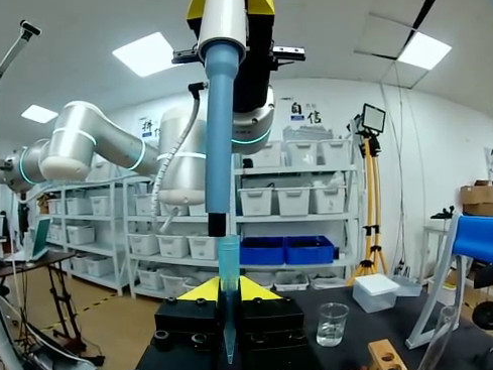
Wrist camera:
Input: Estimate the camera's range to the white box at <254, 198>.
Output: Approx. 5.8 ft.
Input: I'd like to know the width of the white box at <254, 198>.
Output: Approx. 0.8 ft.
